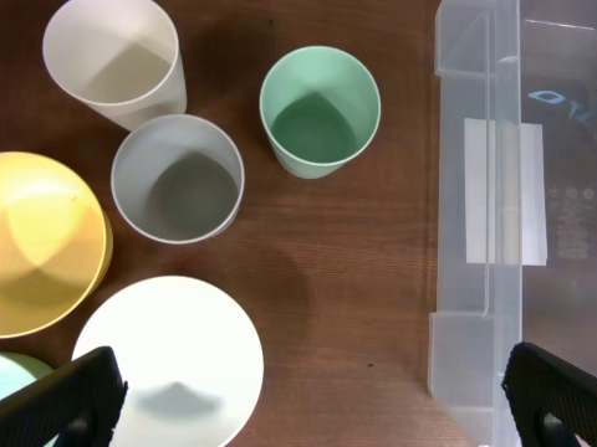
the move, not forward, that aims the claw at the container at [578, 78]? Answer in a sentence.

It needs 24.0 centimeters right and 3.1 centimeters up.

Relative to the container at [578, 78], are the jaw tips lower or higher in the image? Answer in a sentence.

The jaw tips are lower in the image.

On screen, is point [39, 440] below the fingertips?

Yes.

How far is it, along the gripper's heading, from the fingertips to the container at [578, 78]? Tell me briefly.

32.0 centimeters ahead.

